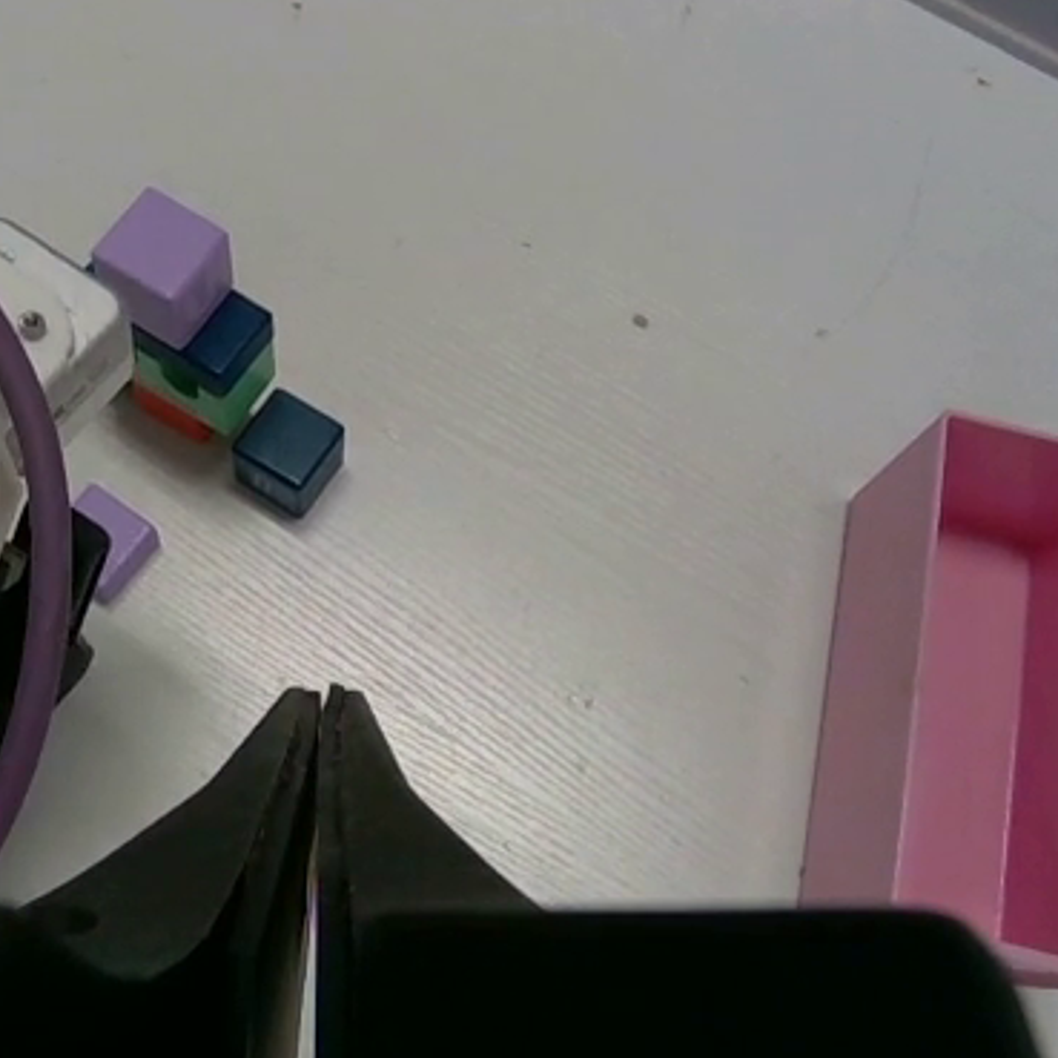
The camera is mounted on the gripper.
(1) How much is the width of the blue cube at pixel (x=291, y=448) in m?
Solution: 0.034 m
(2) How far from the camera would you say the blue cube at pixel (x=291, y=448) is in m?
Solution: 0.394 m
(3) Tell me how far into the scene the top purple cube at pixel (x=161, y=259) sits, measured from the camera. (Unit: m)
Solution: 0.327 m
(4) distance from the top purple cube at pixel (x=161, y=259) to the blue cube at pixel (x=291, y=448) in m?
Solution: 0.088 m
